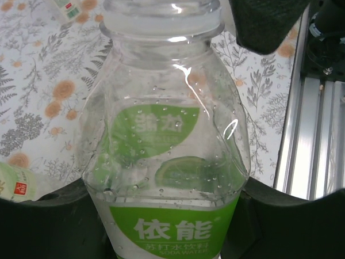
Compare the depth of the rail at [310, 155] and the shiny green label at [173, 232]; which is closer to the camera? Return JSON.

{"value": "shiny green label"}

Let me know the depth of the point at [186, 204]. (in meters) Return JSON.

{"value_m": 0.078}

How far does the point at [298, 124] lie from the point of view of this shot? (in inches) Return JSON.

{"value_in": 13.2}

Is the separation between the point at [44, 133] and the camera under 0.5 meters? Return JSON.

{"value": true}

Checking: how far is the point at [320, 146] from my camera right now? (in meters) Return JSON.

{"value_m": 0.320}

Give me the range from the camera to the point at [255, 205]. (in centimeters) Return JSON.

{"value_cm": 6.8}

